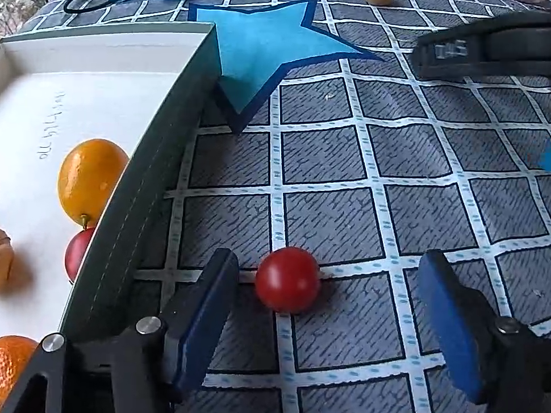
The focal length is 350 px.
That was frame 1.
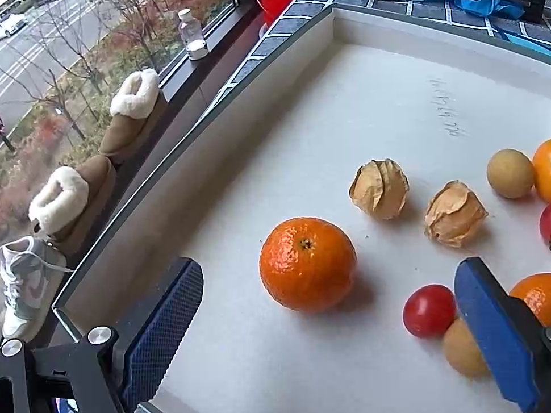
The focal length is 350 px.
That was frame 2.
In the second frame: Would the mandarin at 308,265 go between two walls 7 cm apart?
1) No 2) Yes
2
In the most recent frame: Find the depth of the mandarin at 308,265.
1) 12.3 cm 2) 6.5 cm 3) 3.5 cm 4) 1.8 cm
1
